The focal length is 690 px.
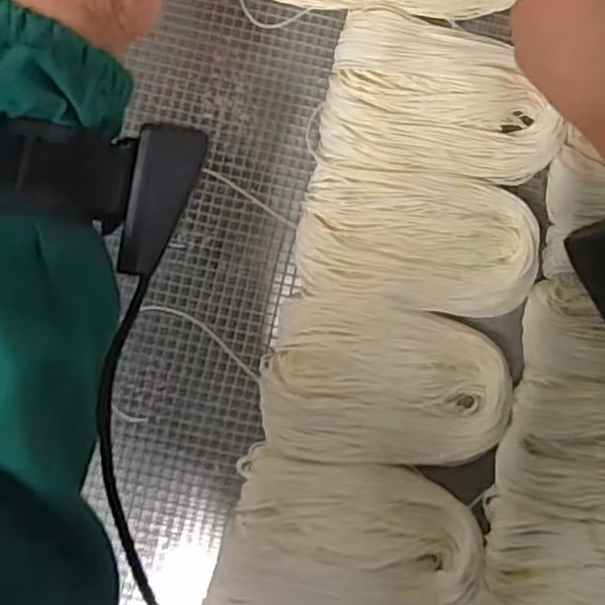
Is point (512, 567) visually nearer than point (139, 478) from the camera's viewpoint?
Yes

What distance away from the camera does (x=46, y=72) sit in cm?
28.5

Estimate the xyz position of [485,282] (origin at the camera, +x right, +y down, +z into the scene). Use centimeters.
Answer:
(10.8, -1.1, 40.6)

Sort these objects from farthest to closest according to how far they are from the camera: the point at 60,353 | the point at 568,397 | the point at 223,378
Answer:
the point at 223,378
the point at 568,397
the point at 60,353

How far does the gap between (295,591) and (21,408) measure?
0.723 feet

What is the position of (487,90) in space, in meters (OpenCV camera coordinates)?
(0.109, -0.125, 0.389)

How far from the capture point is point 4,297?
28.7 cm

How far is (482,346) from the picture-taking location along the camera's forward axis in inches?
16.10

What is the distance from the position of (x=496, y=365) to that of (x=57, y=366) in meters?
0.229

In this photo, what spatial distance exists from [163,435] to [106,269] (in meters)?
0.156

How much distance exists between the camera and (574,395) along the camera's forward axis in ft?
1.309

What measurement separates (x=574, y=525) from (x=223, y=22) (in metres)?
0.368

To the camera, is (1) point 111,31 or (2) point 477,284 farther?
(2) point 477,284

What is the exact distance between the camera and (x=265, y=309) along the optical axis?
1.465 feet

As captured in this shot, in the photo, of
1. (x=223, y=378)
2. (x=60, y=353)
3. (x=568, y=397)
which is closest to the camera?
(x=60, y=353)

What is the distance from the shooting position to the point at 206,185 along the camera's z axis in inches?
17.12

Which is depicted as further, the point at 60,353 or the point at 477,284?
the point at 477,284

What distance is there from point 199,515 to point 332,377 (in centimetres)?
11.4

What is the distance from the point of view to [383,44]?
1.288 ft

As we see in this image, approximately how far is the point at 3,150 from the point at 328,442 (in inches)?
9.30

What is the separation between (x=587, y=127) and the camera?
0.313 metres

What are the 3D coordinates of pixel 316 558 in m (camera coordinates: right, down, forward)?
(0.013, 0.143, 0.442)

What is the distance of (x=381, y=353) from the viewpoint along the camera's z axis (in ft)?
1.392
